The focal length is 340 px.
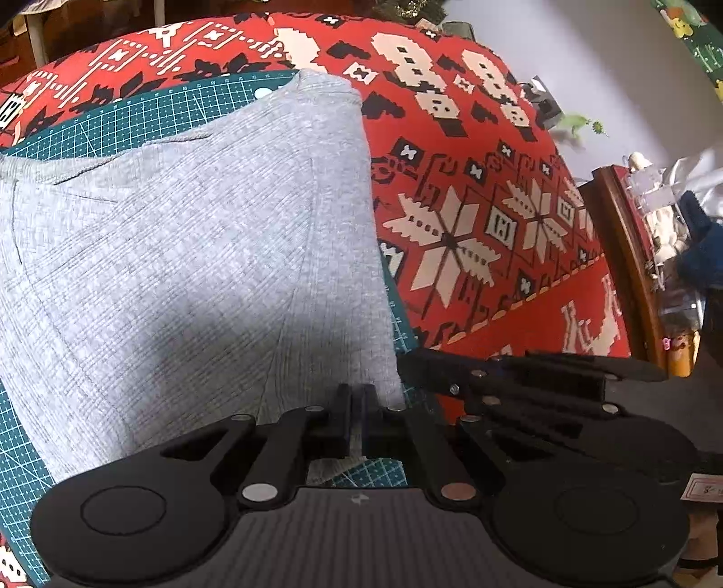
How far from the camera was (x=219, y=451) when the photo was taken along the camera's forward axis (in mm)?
72

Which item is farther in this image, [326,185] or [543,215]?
[543,215]

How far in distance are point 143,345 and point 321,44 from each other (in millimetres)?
271

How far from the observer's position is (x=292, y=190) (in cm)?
15.7

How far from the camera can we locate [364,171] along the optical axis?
7.29 inches

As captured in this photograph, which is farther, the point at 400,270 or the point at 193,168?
the point at 400,270

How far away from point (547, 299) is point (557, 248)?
6.4 centimetres

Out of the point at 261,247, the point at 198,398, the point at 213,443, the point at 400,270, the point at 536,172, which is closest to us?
the point at 213,443

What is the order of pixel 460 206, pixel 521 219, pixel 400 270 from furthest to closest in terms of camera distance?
pixel 521 219 → pixel 460 206 → pixel 400 270

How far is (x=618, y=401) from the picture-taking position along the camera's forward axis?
0.102 m

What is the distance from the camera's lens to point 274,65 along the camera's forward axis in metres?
0.197

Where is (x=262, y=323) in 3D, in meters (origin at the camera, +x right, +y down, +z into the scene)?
(-0.044, 0.003, 0.145)

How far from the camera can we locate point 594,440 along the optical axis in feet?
0.265

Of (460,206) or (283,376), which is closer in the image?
(283,376)

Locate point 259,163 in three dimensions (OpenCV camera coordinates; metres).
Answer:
(-0.052, -0.079, 0.155)

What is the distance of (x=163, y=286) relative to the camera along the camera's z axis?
0.431ft

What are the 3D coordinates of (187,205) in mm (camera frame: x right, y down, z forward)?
(-84, -54, 141)

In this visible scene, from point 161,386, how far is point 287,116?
155 mm

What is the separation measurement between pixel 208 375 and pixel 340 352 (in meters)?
0.063

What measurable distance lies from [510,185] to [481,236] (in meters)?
0.081

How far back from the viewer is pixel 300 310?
0.153m

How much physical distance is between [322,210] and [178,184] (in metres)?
0.076

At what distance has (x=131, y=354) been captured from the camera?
0.120m
